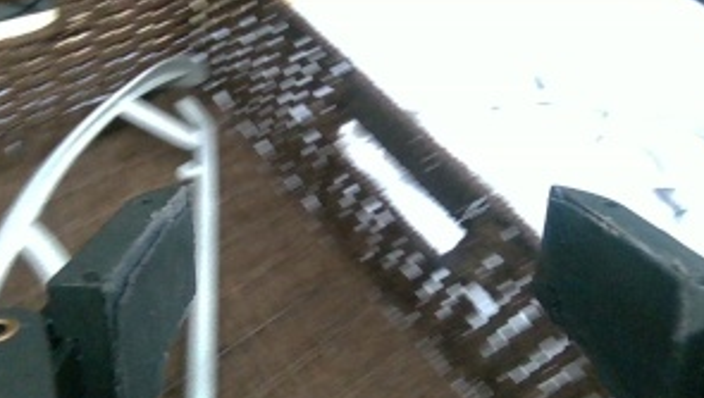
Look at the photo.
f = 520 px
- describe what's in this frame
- Two dark gripper fingers are over a brown woven container, with a white curved frame-like item on the left and a bright white area at the upper right.
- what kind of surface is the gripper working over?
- It's over a brown surface with a woven texture along its sides.
- The surface at (468, 256) — depth? Give it in millimetres.
- 233 millimetres.
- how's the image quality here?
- blurry, with blown-out highlights
- Say which is nearer to the lens: the basket wall at (390, 196) or the surface at (542, 134).
- The basket wall at (390, 196).
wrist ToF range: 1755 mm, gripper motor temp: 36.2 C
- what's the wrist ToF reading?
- The wrist ToF reads 1755 mm.
- Need to know if the surface at (657, 372) is further from the camera than the surface at (492, 177). Write 1 for yes and 0 for no.
- 0
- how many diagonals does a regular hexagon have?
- 9 diagonals
